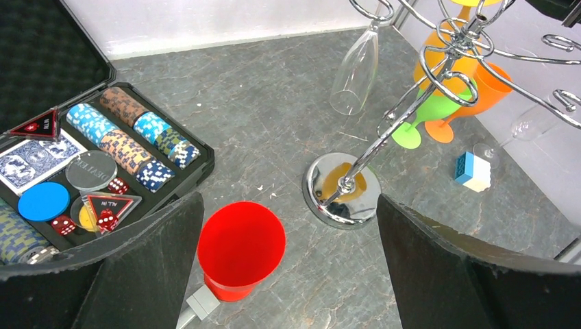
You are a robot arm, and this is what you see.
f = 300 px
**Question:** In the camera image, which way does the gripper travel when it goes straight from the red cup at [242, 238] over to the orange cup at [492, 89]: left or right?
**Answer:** Right.

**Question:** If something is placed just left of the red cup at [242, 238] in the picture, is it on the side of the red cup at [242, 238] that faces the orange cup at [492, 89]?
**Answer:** No.

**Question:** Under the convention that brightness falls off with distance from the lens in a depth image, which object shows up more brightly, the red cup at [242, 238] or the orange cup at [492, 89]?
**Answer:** The red cup.

